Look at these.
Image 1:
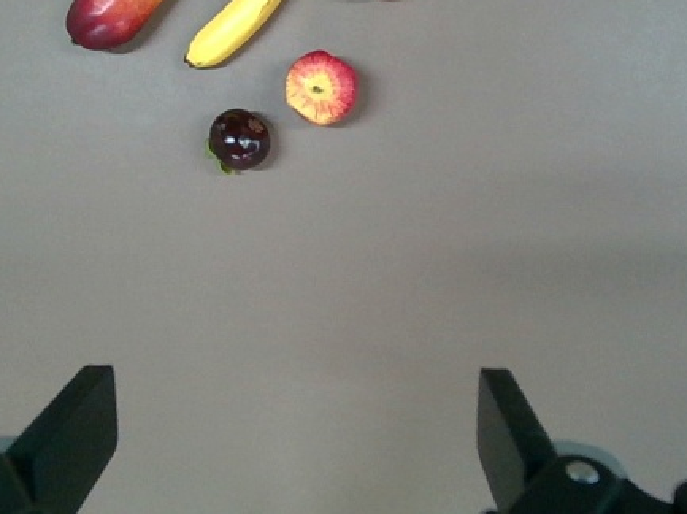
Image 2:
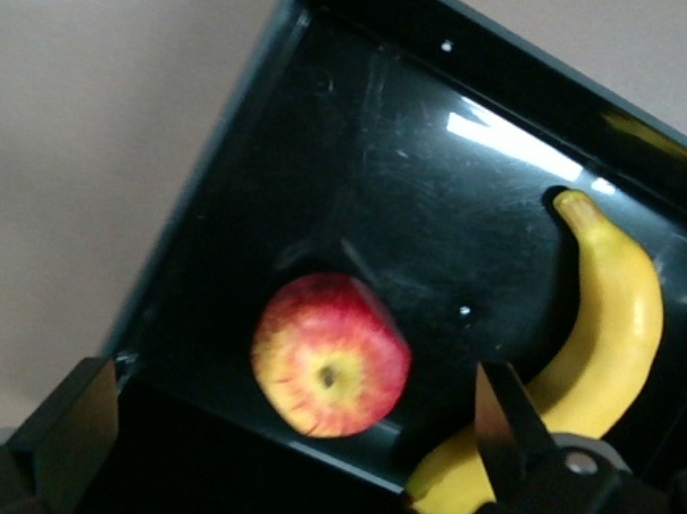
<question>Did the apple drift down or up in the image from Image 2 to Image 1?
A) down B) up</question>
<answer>B)</answer>
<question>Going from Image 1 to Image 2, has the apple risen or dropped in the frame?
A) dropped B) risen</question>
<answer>A)</answer>
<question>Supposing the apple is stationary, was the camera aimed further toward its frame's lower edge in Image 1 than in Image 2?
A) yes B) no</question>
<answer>A)</answer>
